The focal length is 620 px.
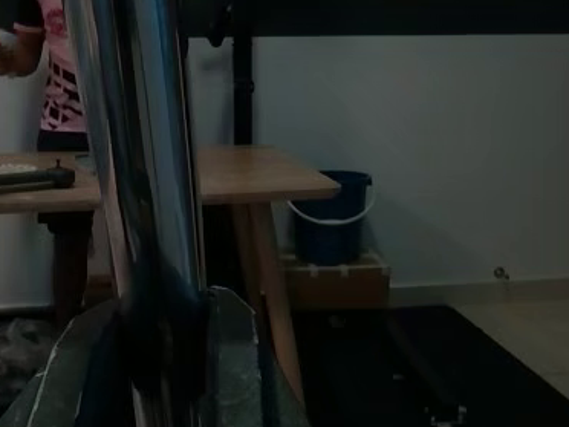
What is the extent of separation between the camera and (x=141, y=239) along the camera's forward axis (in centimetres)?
9.1

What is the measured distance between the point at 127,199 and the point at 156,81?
0.057ft

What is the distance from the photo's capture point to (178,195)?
0.297 feet

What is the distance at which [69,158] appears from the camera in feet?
5.140

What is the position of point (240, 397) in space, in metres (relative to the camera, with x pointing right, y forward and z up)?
(-0.005, 0.074, -0.023)

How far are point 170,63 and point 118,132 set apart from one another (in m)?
0.012

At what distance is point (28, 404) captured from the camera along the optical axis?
7.4 centimetres

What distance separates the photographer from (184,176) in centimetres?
9.1

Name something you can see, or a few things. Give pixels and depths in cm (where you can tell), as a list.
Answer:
- wooden desk (8, 204): 112.0 cm
- person (55, 45)

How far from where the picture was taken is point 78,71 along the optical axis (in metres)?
0.088

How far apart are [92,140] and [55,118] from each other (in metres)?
1.744

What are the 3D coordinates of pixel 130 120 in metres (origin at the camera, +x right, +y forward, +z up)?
(-0.022, 0.086, 0.013)

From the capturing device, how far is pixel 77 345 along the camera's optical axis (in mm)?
85

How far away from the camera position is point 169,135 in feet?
0.289
